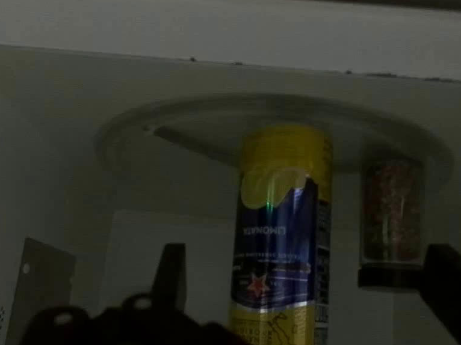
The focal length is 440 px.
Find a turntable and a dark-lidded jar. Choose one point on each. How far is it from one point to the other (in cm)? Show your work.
Turntable: at (206, 122), depth ~ 29.1 cm
Dark-lidded jar: at (392, 212), depth ~ 29.8 cm
Difference across the image ~ 13.9 cm
Depth difference = 29.8 - 29.1 = 0.7 cm
Total distance = sqrt(difference across the image**2 + depth difference**2) = sqrt(13.9**2 + 0.7**2) = 13.9 cm
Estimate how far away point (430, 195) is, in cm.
37.1
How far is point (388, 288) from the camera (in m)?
0.287
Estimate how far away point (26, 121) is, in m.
0.304
